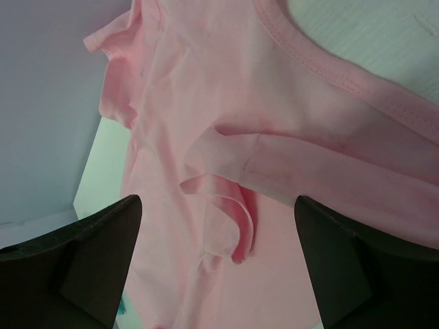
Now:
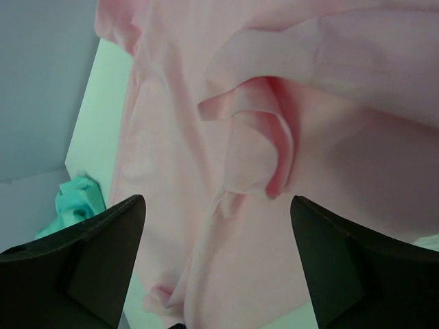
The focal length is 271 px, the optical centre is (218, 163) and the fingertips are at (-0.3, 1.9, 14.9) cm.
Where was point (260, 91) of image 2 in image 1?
[222, 180]
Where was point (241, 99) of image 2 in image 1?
[210, 183]
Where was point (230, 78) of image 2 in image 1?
[203, 164]
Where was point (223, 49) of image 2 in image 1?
[197, 140]
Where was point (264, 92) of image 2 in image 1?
[226, 182]
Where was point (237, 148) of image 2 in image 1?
[211, 220]
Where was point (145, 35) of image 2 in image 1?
[140, 117]
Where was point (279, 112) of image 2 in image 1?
[238, 197]
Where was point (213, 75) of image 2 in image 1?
[190, 161]
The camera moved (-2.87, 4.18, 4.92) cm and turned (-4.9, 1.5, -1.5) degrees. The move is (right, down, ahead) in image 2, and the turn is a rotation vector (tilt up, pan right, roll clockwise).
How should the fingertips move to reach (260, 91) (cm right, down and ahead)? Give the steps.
Same point in image 1: (222, 180)
Lens distortion: small
Without the rotation = (222, 180) rotated by (4.9, -1.5, 1.5) degrees = (215, 157)
Parallax in y = 157 − 91 = 66 px
Pixels from centre = 157 − 163 = -6 px
Depth = (focal length × move down − pixels from centre × move ahead) / parallax = (271 × 4.18 − (-6) × 4.92) / 66 = (1132.78 − (-29.52)) / 66 = 1162.3 / 66 = 17.6 cm
Right of the camera = (x − centre x) × depth / focal length = (260 − 218) × 17.6 / 271 = 2.7 cm
Down from the camera = (y − centre y) × depth / focal length = (91 − 163) × 17.6 / 271 = -4.7 cm
From the fingertips = (right, down, depth) − fingertips = (2.7, -4.7, 17.6) − (-0.3, 1.9, 14.9) = (3.0, -6.6, 2.7) cm
If I closed now, would that point be between the fingertips? no
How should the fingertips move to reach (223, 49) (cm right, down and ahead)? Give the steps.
Same point in image 1: (197, 140)
Lens distortion: small
Without the rotation = (197, 140) rotated by (4.9, -1.5, 1.5) degrees = (190, 116)
Parallax in y = 116 − 49 = 67 px
Pixels from centre = 116 − 163 = -47 px
Depth = (focal length × move down − pixels from centre × move ahead) / parallax = (271 × 4.18 − (-47) × 4.92) / 67 = (1132.78 − (-231.24)) / 67 = 1364.02 / 67 = 20.4 cm
Right of the camera = (x − centre x) × depth / focal length = (223 − 218) × 20.4 / 271 = 0.4 cm
Down from the camera = (y − centre y) × depth / focal length = (49 − 163) × 20.4 / 271 = -8.6 cm
From the fingertips = (right, down, depth) − fingertips = (0.4, -8.6, 20.4) − (-0.3, 1.9, 14.9) = (0.7, -10.5, 5.5) cm
If I closed now, would that point be between the fingertips? no
